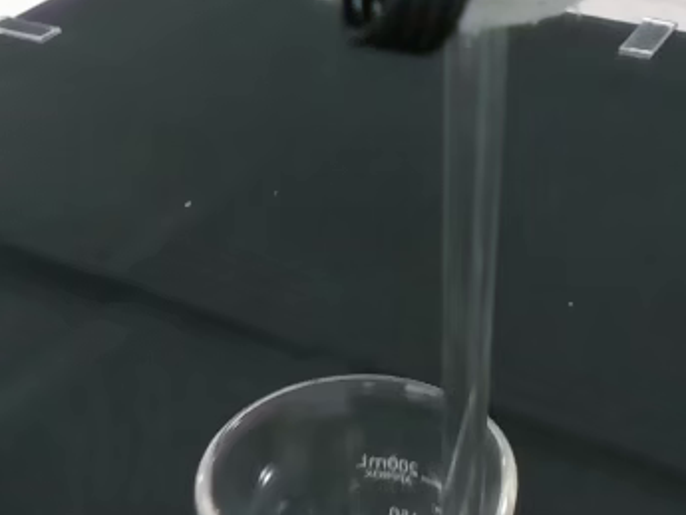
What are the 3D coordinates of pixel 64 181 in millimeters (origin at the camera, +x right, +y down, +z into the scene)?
(-129, -35, 566)

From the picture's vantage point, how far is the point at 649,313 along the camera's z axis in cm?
46.3

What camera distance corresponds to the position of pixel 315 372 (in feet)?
1.441

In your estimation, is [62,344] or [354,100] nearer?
[62,344]

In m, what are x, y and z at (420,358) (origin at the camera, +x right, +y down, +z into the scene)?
(0.028, 0.037, 0.444)

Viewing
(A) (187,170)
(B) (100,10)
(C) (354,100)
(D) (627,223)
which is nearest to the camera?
(D) (627,223)

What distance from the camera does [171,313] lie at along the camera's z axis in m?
0.474

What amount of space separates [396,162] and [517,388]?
17.3cm

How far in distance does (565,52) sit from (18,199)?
0.298m

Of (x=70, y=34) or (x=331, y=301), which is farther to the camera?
(x=70, y=34)

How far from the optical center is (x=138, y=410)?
0.424m

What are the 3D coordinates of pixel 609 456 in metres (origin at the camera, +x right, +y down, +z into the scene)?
(0.087, 0.065, 0.397)

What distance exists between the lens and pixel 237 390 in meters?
0.432

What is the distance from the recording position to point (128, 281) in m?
0.494

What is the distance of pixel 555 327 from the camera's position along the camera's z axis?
0.457m

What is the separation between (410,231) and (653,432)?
0.151 m

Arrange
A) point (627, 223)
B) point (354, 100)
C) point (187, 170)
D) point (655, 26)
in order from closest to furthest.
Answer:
1. point (627, 223)
2. point (187, 170)
3. point (354, 100)
4. point (655, 26)

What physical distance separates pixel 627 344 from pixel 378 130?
0.197m

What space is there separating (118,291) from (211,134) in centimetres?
13.7

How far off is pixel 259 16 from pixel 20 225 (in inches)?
9.61

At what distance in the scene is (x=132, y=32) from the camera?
0.709 m

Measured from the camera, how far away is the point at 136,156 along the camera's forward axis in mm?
584

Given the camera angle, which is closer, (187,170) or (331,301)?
(331,301)
